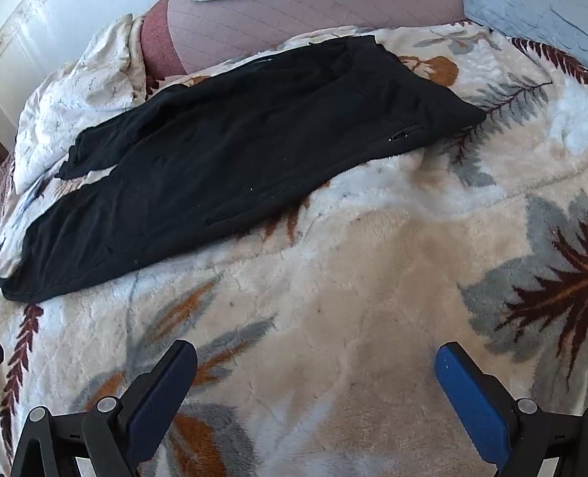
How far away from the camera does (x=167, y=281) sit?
17.5 cm

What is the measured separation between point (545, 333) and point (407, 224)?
0.302 ft

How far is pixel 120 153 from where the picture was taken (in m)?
0.32

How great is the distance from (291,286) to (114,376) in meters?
0.13

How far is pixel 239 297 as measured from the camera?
15.4 cm

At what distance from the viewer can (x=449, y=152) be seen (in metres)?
0.18

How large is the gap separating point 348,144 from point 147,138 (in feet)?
0.78

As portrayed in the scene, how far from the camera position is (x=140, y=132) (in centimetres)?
29.9

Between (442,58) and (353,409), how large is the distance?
14.98 inches

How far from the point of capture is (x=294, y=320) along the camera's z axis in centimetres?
12.8

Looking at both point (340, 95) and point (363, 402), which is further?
point (340, 95)

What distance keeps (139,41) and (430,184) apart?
657mm

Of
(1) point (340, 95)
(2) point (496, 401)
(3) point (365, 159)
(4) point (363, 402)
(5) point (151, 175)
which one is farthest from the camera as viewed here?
(5) point (151, 175)

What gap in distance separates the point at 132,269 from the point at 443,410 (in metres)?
0.21

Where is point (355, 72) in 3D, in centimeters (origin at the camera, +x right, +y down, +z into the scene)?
(5.5, -16.0, 24.1)

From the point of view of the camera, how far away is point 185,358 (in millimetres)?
99

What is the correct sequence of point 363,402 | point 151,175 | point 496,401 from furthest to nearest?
point 151,175, point 363,402, point 496,401

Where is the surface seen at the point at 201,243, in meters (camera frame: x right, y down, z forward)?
(-0.060, 0.003, 0.181)

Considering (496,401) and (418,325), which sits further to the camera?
(418,325)

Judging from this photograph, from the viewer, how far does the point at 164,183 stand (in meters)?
0.24

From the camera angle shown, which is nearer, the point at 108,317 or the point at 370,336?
the point at 370,336

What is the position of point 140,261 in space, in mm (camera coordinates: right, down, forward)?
(-108, 14, 183)

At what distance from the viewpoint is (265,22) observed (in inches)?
17.03
